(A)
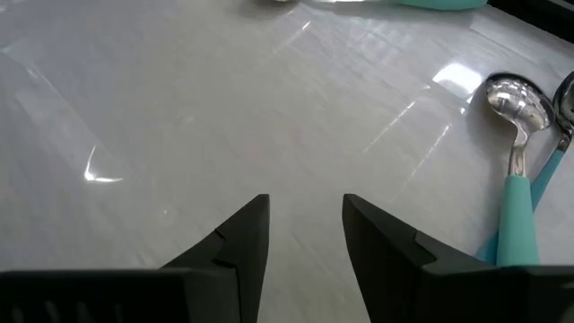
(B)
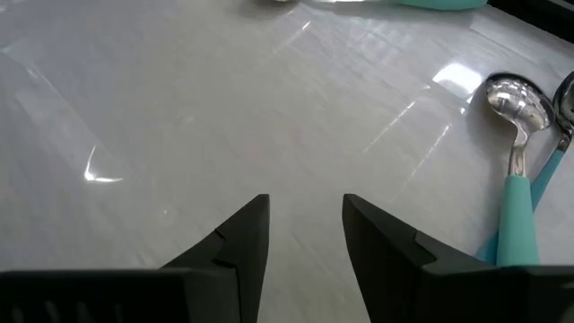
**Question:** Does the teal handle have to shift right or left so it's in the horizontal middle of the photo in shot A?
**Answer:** left

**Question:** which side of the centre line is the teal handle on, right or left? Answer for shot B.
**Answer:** right

